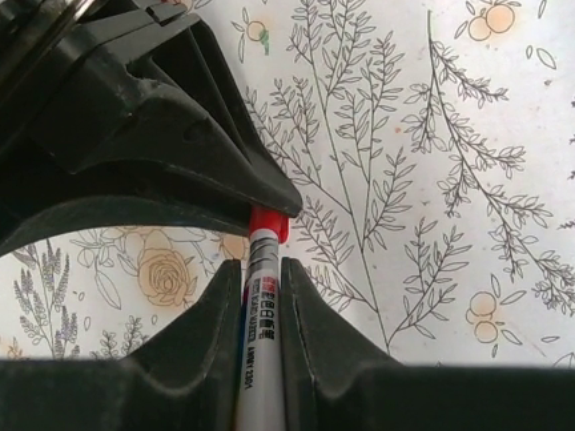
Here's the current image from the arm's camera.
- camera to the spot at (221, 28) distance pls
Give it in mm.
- About 219mm.
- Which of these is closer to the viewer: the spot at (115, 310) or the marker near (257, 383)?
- The marker near (257, 383) is closer.
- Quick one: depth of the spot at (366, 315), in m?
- About 0.210m from the camera.
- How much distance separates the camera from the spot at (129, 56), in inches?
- Approximately 3.9in.
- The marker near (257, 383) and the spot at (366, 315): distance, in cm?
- Roughly 11.4cm in a straight line.
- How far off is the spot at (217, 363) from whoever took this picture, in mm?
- The spot at (217, 363) sits about 78mm away.
